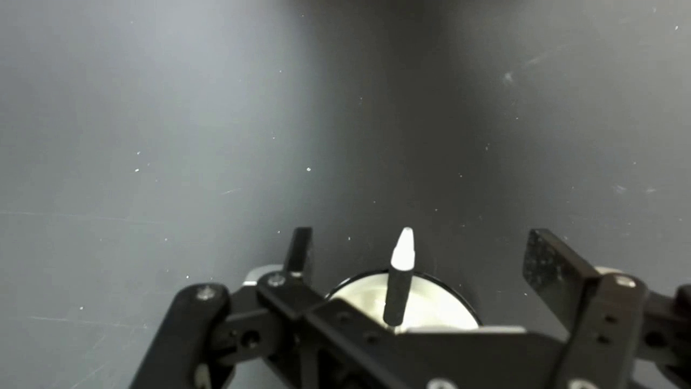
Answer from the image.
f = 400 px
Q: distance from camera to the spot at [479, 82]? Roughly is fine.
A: 338 millimeters.
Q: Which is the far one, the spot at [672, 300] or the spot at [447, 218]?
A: The spot at [447, 218].
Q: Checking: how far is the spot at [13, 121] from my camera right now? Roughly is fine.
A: 279 millimeters.
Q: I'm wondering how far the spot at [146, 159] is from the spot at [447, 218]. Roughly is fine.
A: 223 millimeters.
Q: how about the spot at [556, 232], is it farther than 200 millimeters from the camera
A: Yes.
